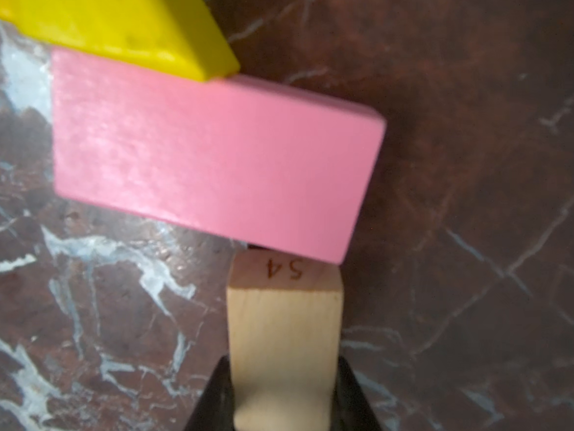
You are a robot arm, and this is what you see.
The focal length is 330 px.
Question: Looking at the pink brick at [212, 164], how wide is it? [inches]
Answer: It's about 1.1 in across.

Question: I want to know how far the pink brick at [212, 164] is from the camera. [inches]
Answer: That's 2.5 in.

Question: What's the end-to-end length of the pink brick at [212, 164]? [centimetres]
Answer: close to 6.1 cm

